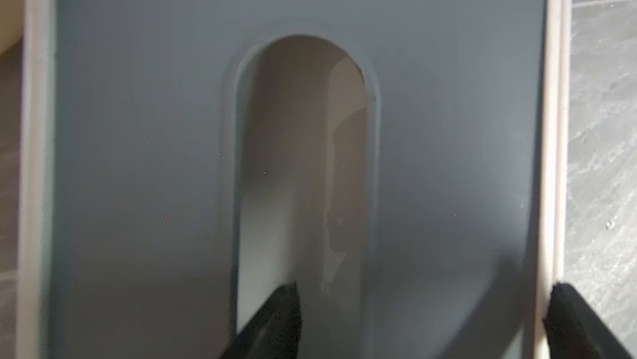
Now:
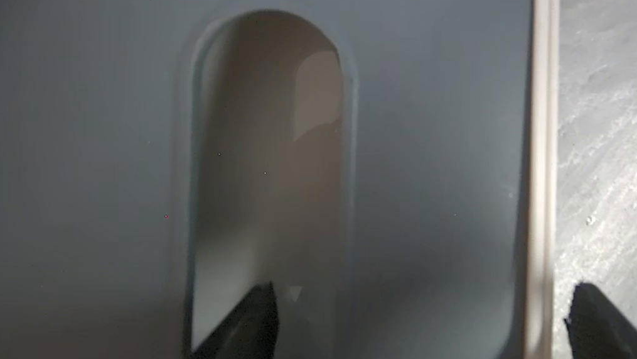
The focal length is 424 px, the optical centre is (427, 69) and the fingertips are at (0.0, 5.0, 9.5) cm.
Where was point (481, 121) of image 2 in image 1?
[496, 136]
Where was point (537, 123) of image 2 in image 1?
[548, 140]
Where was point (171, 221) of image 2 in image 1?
[218, 209]
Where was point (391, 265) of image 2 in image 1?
[411, 265]
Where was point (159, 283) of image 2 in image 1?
[209, 258]
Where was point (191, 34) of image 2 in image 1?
[233, 58]
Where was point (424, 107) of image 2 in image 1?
[441, 123]
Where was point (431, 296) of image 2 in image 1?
[446, 294]
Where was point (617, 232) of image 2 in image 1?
out of view
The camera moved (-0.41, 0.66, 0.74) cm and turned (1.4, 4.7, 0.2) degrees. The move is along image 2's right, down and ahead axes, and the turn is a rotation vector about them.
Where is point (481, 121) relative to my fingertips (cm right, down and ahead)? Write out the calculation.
Same point in image 1: (496, 136)
Lens distortion: small
With the camera's turn undone = (496, 136) rotated by (-1.4, -4.7, -0.2) degrees = (461, 146)
Shift in y = 146 - 121 = 25 px
Pixels from centre = 146 - 69 = 77 px
Depth = (focal length * move down - pixels from centre * move ahead) / shift = (424 * 0.66 - 77 * 0.74) / 25 = (279.84 - 56.98) / 25 = 222.86 / 25 = 8.9 cm
Right of the camera = (x - centre x) * depth / focal length = (481 - 427) * 8.9 / 424 = 1.1 cm
Down from the camera = (y - centre y) * depth / focal length = (121 - 69) * 8.9 / 424 = 1.1 cm
Offset = (right, down, depth) - fingertips = (1.1, 1.1, 8.9) - (0.0, 5.0, 9.5) = (1.1, -3.9, -0.6) cm
Would the fingertips close on that exact spot? no
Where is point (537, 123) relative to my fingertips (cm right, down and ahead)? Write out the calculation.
Same point in image 1: (548, 140)
Lens distortion: small
With the camera's turn undone = (548, 140) rotated by (-1.4, -4.7, -0.2) degrees = (512, 149)
Shift in y = 149 - 123 = 26 px
Pixels from centre = 149 - 69 = 80 px
Depth = (focal length * move down - pixels from centre * move ahead) / shift = (424 * 0.66 - 80 * 0.74) / 26 = (279.84 - 59.2) / 26 = 220.64 / 26 = 8.5 cm
Right of the camera = (x - centre x) * depth / focal length = (537 - 427) * 8.5 / 424 = 2.2 cm
Down from the camera = (y - centre y) * depth / focal length = (123 - 69) * 8.5 / 424 = 1.1 cm
Offset = (right, down, depth) - fingertips = (2.2, 1.1, 8.5) - (0.0, 5.0, 9.5) = (2.2, -3.9, -1.0) cm
Would the fingertips close on that exact spot? no
